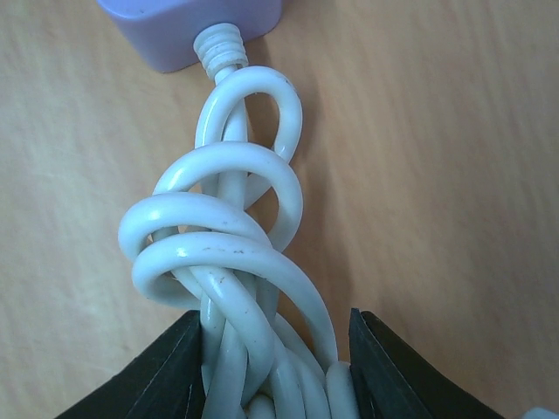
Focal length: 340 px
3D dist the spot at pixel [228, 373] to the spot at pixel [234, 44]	8.5 cm
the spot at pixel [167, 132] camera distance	11.2 cm
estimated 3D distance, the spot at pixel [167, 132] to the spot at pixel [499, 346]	13.5 cm
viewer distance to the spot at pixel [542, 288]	11.8 cm
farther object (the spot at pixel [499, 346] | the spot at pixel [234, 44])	the spot at pixel [499, 346]
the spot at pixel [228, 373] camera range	7.5 cm
